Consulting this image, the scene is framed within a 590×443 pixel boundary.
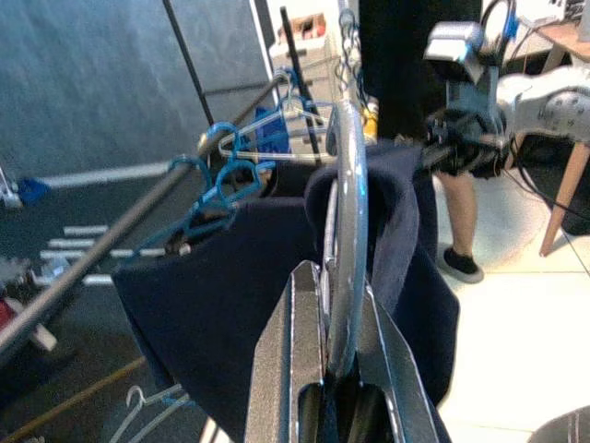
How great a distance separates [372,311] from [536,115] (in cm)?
40.5

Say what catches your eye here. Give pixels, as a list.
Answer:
- blue hanger (346, 232)

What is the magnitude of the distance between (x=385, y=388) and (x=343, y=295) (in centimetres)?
1.7

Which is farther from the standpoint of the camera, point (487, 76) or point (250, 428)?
point (487, 76)

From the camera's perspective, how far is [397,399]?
6.3cm

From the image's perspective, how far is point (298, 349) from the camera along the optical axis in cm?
6.9

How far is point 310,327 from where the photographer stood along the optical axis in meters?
0.073

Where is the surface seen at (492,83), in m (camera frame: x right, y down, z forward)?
(0.182, -0.126, 0.351)

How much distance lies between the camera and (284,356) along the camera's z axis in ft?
0.222

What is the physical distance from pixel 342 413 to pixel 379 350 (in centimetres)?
1.4

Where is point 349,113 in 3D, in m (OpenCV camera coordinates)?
(0.010, -0.020, 0.072)

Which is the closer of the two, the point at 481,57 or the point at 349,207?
the point at 349,207

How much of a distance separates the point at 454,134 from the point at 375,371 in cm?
36.2

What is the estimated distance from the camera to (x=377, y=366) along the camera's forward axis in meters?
0.068

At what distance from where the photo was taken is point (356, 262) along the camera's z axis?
0.213 ft

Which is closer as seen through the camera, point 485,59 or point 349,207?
point 349,207

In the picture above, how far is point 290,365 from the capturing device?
0.066 m

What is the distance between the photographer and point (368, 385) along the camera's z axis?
0.065 meters
